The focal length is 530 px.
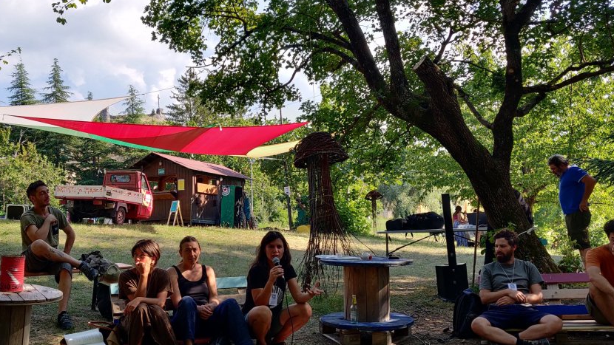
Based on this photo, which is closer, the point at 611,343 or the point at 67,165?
the point at 611,343

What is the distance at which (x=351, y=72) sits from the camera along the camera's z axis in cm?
930

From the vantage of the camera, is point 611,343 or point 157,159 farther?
point 157,159

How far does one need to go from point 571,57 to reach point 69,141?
1248 inches

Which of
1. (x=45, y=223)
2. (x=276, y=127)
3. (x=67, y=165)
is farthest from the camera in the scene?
(x=67, y=165)

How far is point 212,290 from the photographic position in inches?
150

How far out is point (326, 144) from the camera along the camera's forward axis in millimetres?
6156

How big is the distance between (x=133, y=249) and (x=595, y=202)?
14.8m

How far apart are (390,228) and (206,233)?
6.07m

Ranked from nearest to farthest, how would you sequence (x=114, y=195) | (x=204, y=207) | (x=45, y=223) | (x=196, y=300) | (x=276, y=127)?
(x=196, y=300) → (x=45, y=223) → (x=276, y=127) → (x=114, y=195) → (x=204, y=207)

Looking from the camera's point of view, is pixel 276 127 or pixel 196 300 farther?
pixel 276 127

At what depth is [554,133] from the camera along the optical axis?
14.6m

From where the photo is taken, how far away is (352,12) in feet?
23.5

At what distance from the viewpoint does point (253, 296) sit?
380 centimetres

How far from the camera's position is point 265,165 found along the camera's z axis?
10.3 m

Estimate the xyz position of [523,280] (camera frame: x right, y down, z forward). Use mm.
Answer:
(1645, 822, 4037)

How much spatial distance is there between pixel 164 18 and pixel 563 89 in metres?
10.3

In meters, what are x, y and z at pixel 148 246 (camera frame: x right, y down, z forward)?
(-1.08, 0.51, 3.60)

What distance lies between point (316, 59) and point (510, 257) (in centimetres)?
521

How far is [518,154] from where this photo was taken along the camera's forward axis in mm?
14487

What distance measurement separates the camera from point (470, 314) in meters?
4.14

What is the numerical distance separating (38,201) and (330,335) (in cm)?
274

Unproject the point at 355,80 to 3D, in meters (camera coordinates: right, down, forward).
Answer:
(0.84, -1.60, 9.18)
